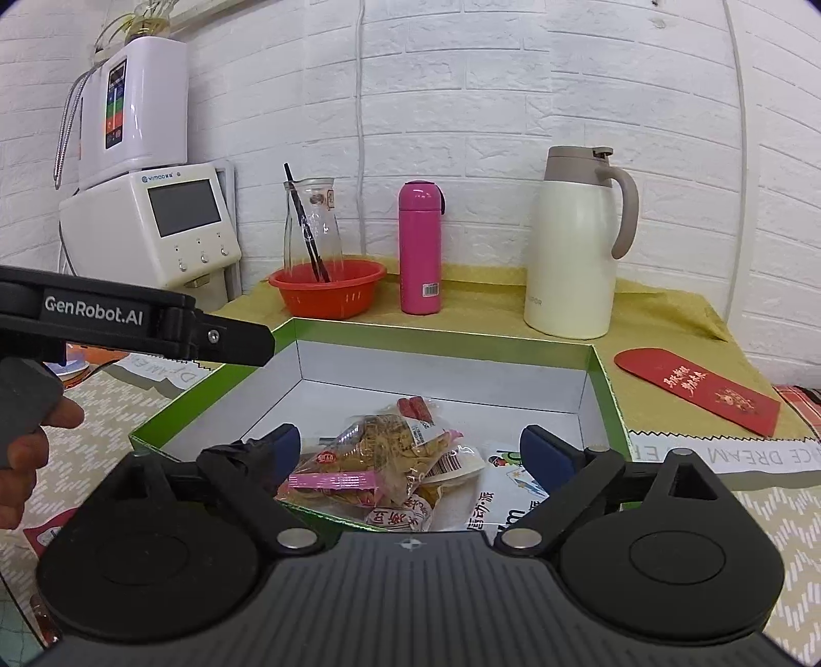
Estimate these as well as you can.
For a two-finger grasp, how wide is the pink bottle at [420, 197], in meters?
Close to 0.062 meters.
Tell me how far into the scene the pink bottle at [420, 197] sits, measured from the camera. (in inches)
Around 20.9 inches.
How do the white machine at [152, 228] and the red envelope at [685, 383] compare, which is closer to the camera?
That would be the red envelope.
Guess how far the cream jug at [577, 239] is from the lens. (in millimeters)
The camera is 454 millimeters from the cream jug at [577, 239].
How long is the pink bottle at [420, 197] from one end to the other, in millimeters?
Maybe 202 millimeters.
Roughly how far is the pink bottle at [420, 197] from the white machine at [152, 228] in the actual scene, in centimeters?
That's roughly 45.9 centimeters.
